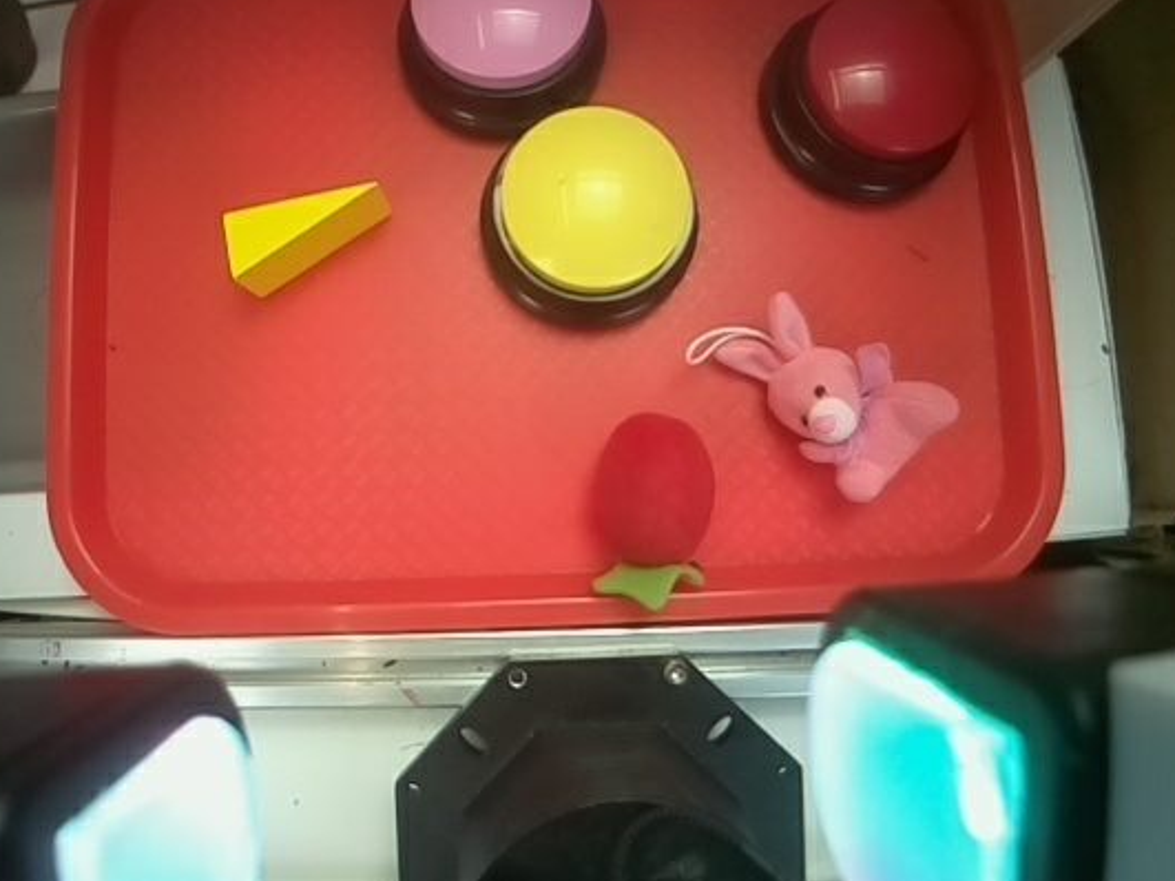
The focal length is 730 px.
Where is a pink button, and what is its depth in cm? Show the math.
Position in the image: (503, 14)
Edges: (410, 7), (591, 7)
Apparent size = 591 - 410 = 181 px
True size ≈ 6.9 cm
Depth = focal length · true size / apparent size = 730 · 6.9 / 181 = 27.8 cm
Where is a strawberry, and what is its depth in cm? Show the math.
Position in the image: (653, 492)
Edges: (653, 415), (653, 609)
Apparent size = 609 - 415 = 194 px
True size ≈ 7.2 cm
Depth = focal length · true size / apparent size = 730 · 7.2 / 194 = 27.1 cm
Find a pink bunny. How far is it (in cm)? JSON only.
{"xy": [835, 403], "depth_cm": 26.2}
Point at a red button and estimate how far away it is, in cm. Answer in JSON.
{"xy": [884, 78], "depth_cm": 27.5}
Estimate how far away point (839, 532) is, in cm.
29.6
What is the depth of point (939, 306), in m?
0.305
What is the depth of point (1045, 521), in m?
0.287
